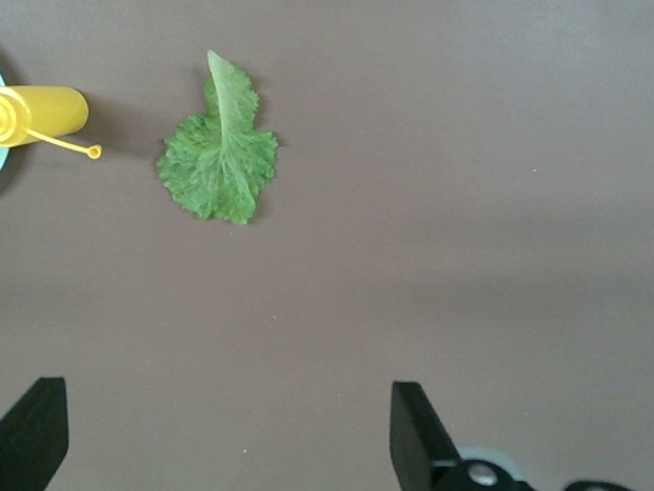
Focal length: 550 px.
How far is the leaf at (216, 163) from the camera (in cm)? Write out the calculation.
Physical size ≈ 14.1 cm
Opposite edges: (193, 213), (252, 90)
Size in pixels = √((252 - 193)² + (213 - 90)²) = 136 px
Distance = focal length · physical size / size in pixels = 550 · 14.1 / 136 = 57.0 cm
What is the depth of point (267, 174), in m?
0.572
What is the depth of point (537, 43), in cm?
54.5
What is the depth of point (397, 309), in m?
0.601
